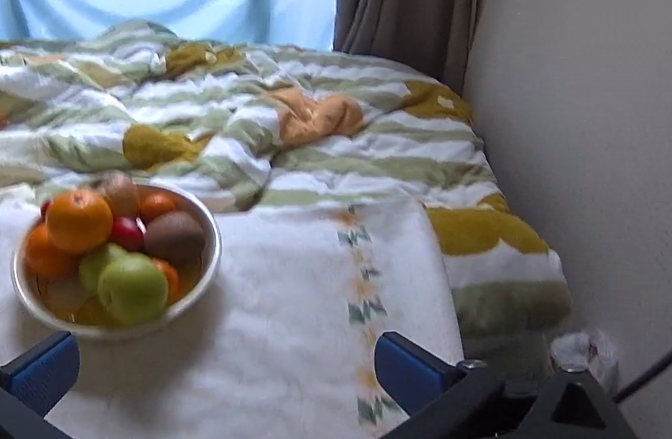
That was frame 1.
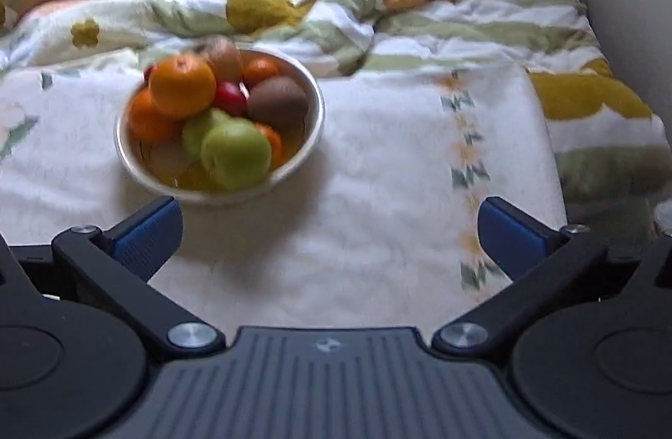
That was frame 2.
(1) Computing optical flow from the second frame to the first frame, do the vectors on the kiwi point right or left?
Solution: left
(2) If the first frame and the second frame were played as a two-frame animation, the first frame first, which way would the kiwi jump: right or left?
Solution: right
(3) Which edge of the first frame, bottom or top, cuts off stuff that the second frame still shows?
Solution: bottom
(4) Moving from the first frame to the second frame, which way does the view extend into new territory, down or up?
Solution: down
